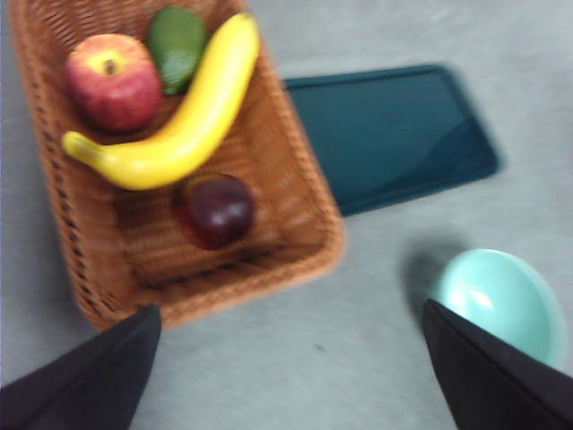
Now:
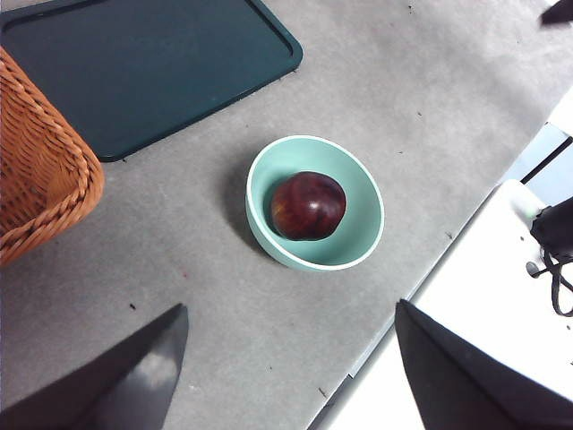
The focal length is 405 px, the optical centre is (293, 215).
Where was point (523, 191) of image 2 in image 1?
out of view
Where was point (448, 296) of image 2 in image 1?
out of view
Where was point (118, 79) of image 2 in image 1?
[349, 153]
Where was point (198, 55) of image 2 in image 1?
[412, 147]
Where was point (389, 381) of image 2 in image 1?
out of view
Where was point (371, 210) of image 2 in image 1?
[543, 337]
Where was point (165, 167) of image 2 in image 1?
[367, 236]
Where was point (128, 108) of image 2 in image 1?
[351, 180]
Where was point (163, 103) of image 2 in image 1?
[377, 182]
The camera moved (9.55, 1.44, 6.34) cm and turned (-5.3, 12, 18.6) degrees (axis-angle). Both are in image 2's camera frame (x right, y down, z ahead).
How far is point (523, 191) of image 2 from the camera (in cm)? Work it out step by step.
Match in image 1: out of view, so can't triangulate
Estimated depth ≈ 50.0 cm
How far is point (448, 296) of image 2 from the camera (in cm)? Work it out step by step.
Match in image 1: out of view, so can't triangulate
Estimated depth ≈ 40.0 cm
